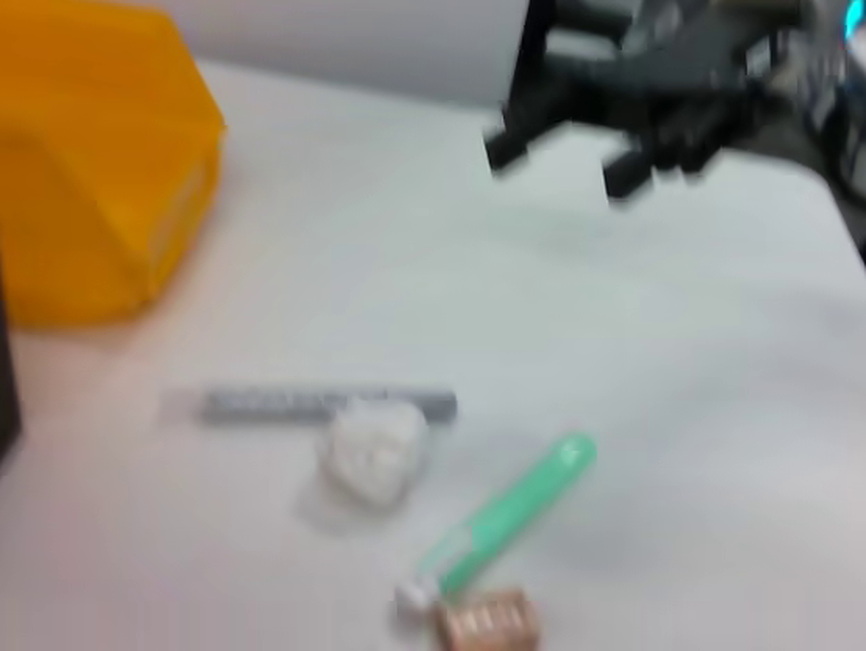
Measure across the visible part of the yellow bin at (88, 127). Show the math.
Real size ≈ 16.7 cm
Opposite edges: (85, 0), (85, 323)
Size in pixels = 323 - 0 = 323 px
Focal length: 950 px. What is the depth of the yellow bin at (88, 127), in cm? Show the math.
Distance from the camera = focal length · real size / size in pixels = 950 · 16.7 / 323 = 49.1 cm
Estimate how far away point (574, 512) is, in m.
0.403
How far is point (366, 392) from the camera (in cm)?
43.3
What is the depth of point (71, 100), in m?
0.510
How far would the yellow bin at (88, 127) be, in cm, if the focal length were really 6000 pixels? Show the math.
Distance from the camera = focal length · real size / size in pixels = 6000 · 16.7 / 323 = 310.2 cm
